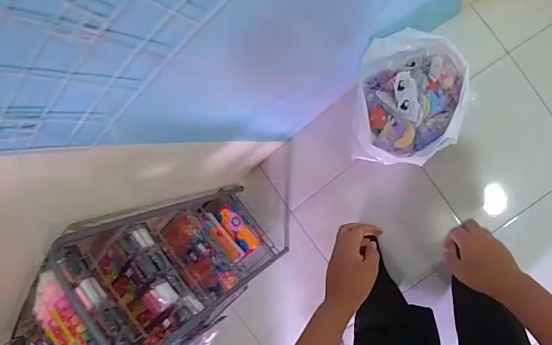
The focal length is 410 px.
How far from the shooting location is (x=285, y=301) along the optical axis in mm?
1292

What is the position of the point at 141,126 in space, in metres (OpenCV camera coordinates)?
(-0.208, -0.070, 0.593)

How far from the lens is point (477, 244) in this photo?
486 millimetres

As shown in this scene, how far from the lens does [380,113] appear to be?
96.0 cm

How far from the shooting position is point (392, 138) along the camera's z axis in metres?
0.946

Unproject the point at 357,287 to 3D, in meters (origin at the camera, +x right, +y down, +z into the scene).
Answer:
(0.106, 0.154, 0.519)

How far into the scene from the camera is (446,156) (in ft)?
3.490

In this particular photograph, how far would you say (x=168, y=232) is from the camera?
1048 millimetres

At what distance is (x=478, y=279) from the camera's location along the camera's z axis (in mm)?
457

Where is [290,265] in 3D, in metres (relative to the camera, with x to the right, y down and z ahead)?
(0.041, 0.293, 1.268)

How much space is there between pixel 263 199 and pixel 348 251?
74.3 cm

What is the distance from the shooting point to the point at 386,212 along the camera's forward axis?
1125 millimetres

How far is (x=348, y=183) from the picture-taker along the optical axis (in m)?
1.165
